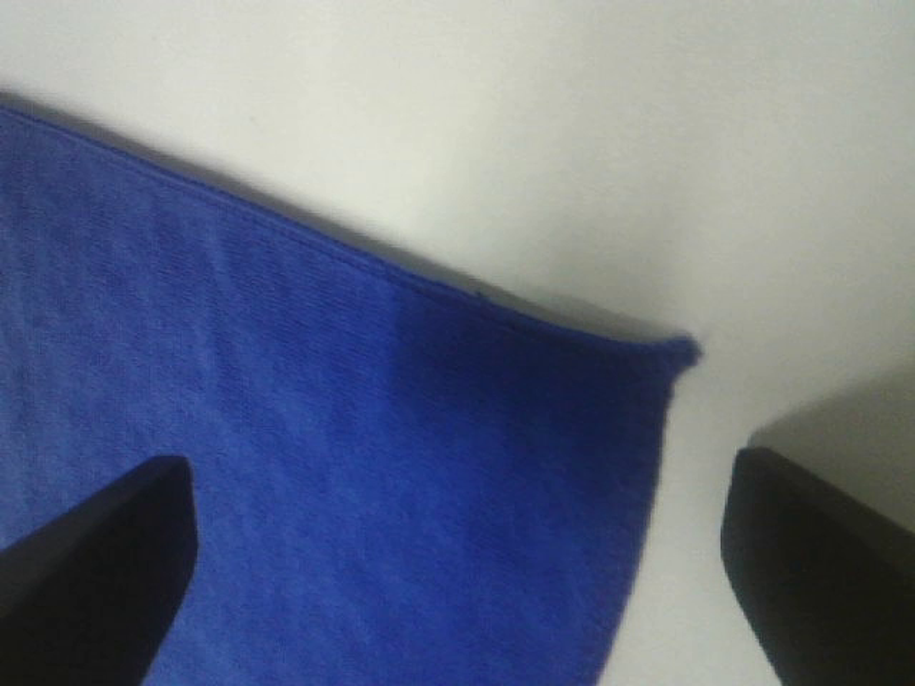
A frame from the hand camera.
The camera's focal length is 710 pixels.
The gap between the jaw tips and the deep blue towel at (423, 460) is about 41 millimetres.
